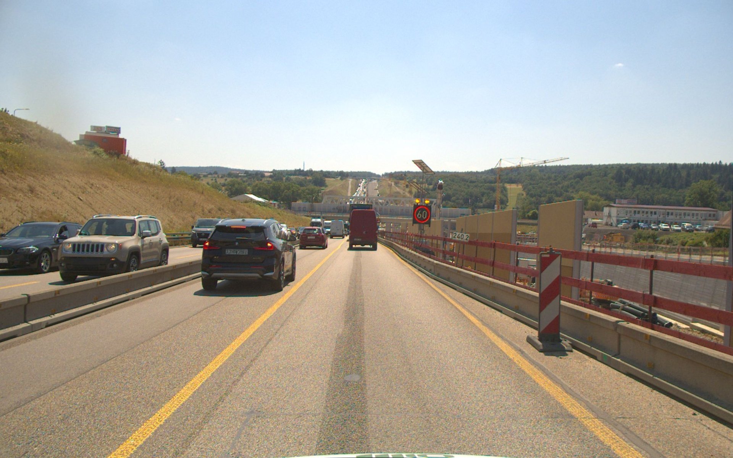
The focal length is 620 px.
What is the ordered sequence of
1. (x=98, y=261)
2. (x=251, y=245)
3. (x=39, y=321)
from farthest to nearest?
(x=98, y=261)
(x=251, y=245)
(x=39, y=321)

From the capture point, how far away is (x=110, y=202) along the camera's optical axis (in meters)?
50.3

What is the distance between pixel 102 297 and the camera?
36.2 feet

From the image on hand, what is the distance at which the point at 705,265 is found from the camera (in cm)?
741

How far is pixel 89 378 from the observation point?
6.12m

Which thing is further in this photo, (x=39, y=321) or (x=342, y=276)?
(x=342, y=276)

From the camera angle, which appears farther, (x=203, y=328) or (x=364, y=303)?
(x=364, y=303)

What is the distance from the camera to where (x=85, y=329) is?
8.75 metres

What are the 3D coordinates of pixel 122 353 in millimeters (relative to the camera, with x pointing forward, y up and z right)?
(7338, -1451, -2978)

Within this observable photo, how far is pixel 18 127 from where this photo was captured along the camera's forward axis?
65.3m

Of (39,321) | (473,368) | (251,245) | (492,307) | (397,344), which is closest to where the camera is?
(473,368)

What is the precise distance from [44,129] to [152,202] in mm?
21531

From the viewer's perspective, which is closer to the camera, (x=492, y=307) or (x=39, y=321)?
(x=39, y=321)

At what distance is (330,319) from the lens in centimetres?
1012

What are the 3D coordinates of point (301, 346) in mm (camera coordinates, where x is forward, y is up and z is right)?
(7900, -1482, -912)

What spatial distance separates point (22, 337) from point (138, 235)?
10.3m

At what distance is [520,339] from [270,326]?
3682mm

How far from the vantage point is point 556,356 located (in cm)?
755

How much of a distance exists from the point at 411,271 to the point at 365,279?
368 cm

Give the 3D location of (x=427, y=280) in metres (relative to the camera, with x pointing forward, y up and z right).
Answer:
(18.09, -1.54, 1.61)

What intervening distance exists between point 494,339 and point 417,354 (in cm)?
161

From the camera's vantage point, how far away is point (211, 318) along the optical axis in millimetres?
10075

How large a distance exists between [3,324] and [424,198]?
40.3 meters
